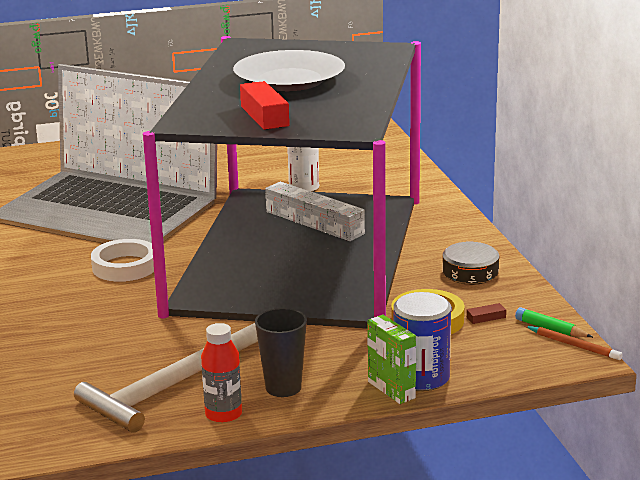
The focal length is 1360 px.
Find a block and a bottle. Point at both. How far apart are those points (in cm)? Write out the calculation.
Block: pixel (486, 313), depth ≈ 191.3 cm
Bottle: pixel (221, 375), depth ≈ 166.8 cm
Difference in the image plane ≈ 36.2 cm
Depth difference = 191.3 - 166.8 = 24.5 cm
Distance = sqrt(difference in the image plane^2 + depth difference^2) = sqrt(36.2^2 + 24.5^2) = 43.7 cm
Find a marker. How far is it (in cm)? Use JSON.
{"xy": [577, 342], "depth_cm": 184.0}
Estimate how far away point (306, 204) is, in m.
2.18
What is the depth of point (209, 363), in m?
1.66
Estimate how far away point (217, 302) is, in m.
1.97
